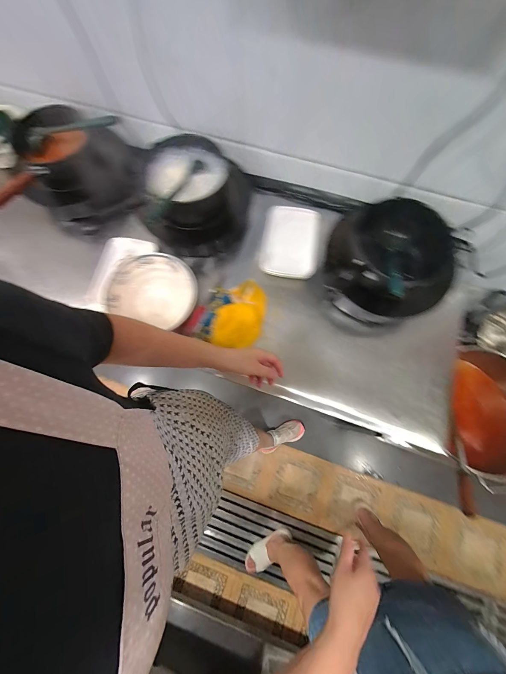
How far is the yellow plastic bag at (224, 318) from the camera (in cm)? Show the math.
Edge pixels: (180, 328), (262, 328)
True size ≈ 21.0 cm
Size in the image = 262 - 180 = 82 px
Focal length ≈ 250 px
Distance = focal length · true size / size in the image = 250 · 21.0 / 82 = 64.0 cm
